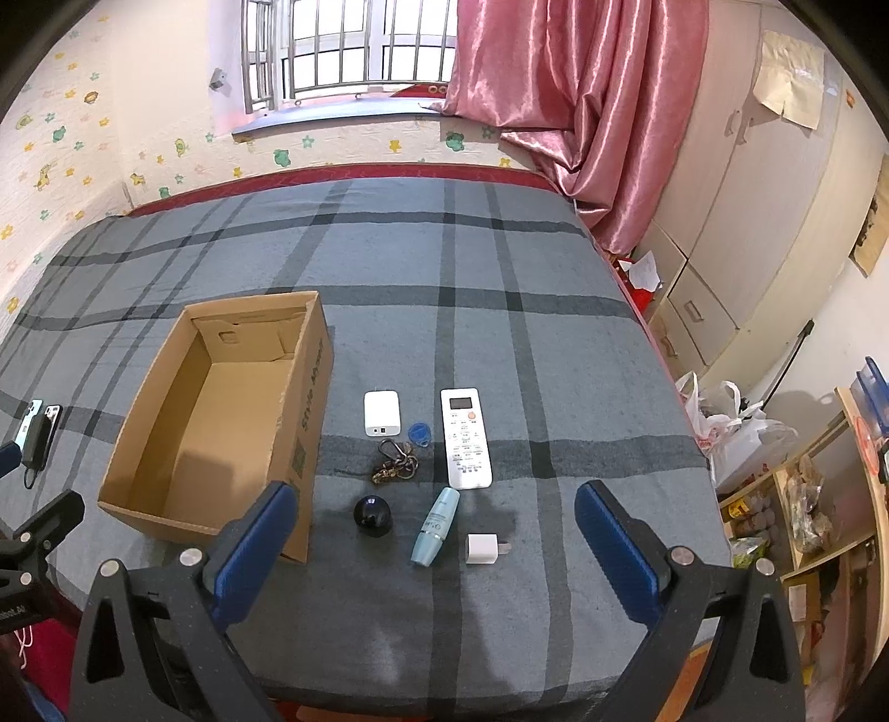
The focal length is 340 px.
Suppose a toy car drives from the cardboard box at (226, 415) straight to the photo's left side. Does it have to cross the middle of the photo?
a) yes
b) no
b) no
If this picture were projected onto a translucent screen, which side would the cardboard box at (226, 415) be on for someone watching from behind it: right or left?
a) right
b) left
a) right
